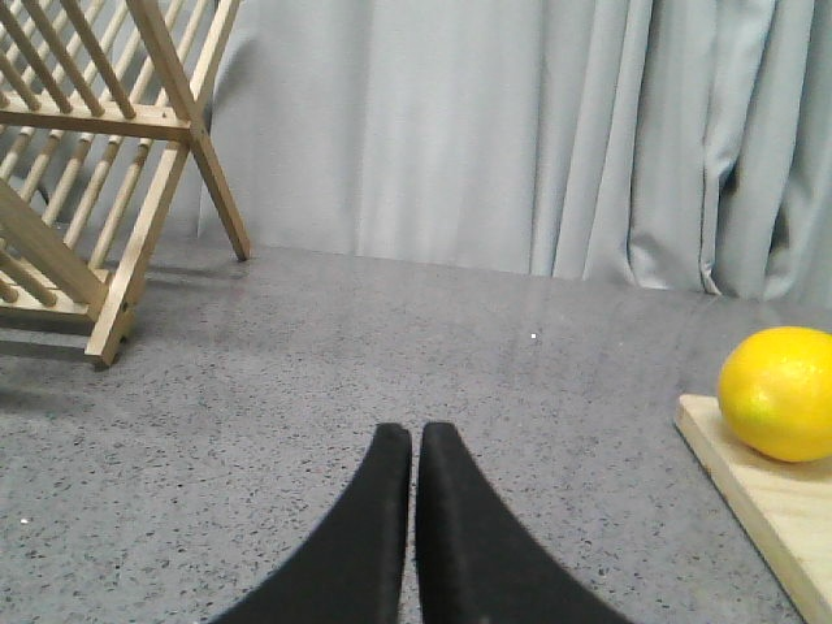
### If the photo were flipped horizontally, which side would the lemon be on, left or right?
Left.

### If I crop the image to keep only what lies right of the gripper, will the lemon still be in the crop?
Yes.

